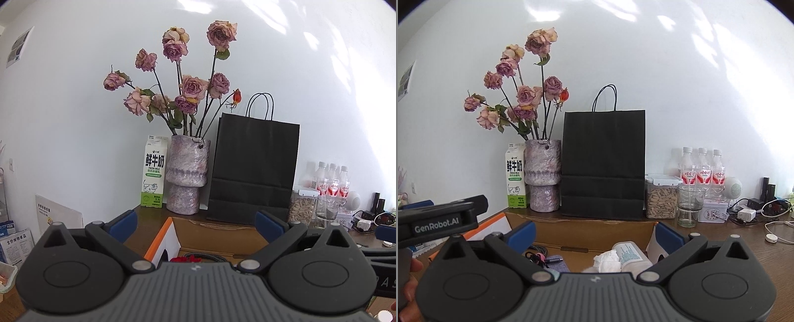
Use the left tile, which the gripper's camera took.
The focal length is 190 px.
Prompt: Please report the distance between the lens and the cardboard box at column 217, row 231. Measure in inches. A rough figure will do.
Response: Approximately 13 inches.

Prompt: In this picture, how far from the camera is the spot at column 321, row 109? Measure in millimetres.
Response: It's roughly 585 millimetres from the lens.

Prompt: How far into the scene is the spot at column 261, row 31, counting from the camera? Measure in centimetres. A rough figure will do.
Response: Looks like 59 centimetres.

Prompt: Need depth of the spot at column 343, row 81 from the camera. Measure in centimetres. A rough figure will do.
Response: Approximately 56 centimetres.

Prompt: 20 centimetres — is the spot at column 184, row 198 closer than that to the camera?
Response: no

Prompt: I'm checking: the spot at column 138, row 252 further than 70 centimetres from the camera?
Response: no

